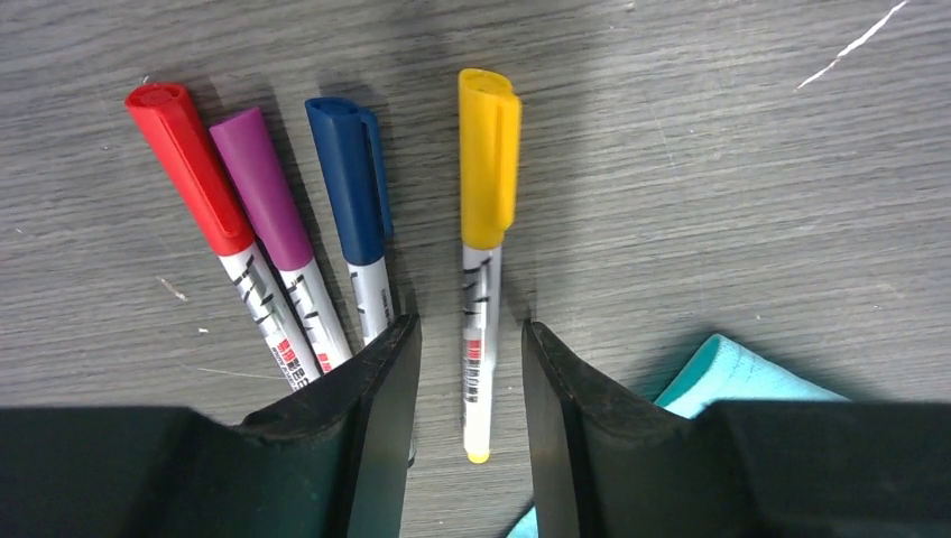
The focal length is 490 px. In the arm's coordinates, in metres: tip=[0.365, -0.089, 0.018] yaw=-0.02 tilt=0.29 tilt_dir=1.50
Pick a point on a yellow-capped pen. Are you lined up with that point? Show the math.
Yellow-capped pen: pixel (482, 280)
Spot straight below the gripper: (467, 329)
Gap right in the image: about 0.005 m
Gap up in the image: about 0.024 m
Image right, in the arm's axes = (cos(yaw), sin(yaw)) = (cos(-0.02), sin(-0.02)) = (1.000, -0.020)
Image up, in the arm's axes = (-sin(yaw), cos(yaw)) = (0.020, 1.000)
Move = gap right * image right + gap up * image up = 0.005 * (1.000, -0.020) + 0.024 * (0.020, 1.000) = (0.005, 0.024) m
Target = tip + move = (0.365, -0.089) + (0.005, 0.024) = (0.370, -0.065) m
Distance to move = sqrt(0.005^2 + 0.024^2) = 0.025 m
Lined up (within 0.02 m)? 0.025 >= 0.02, so no
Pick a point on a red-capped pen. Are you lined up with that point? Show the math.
Red-capped pen: pixel (208, 213)
Spot straight below the gripper: (467, 329)
Gap right in the image: about -0.063 m
Gap up in the image: about 0.044 m
Image right, in the arm's axes = (cos(yaw), sin(yaw)) = (cos(-0.02), sin(-0.02)) = (1.000, -0.020)
Image up, in the arm's axes = (-sin(yaw), cos(yaw)) = (0.020, 1.000)
Move = gap right * image right + gap up * image up = -0.063 * (1.000, -0.020) + 0.044 * (0.020, 1.000) = (-0.062, 0.045) m
Target = tip + move = (0.365, -0.089) + (-0.062, 0.045) = (0.303, -0.044) m
Distance to move = sqrt((-0.062)^2 + 0.045^2) = 0.077 m
Lined up (within 0.02 m)? 0.077 >= 0.02, so no
